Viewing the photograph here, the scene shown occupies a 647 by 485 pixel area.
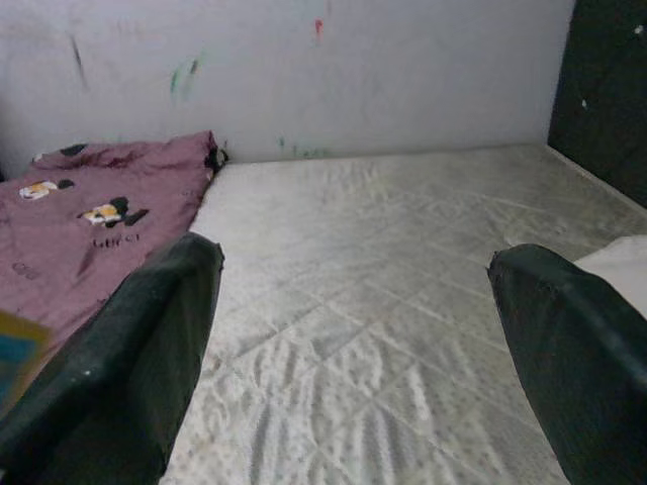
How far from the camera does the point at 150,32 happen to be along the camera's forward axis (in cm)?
119.6

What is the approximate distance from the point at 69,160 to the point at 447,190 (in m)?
1.16

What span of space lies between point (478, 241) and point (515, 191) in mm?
280

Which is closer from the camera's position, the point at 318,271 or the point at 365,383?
the point at 365,383

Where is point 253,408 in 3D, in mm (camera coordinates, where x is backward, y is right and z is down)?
(-546, -94, 225)

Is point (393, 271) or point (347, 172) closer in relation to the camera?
point (393, 271)

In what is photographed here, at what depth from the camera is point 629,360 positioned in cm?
6.0

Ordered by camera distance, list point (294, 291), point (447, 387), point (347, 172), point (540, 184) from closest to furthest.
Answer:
point (447, 387), point (294, 291), point (540, 184), point (347, 172)

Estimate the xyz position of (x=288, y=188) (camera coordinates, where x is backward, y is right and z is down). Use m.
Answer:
(-1.160, -0.099, -0.143)

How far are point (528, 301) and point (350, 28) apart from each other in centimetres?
125.7

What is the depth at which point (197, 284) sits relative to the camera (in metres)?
0.08

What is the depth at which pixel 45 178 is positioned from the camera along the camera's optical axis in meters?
1.25

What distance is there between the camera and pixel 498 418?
509mm

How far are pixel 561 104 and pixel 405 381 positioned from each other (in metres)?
1.04

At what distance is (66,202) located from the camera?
111.8 centimetres

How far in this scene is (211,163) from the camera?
1.28m

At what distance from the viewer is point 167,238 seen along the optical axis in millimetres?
914
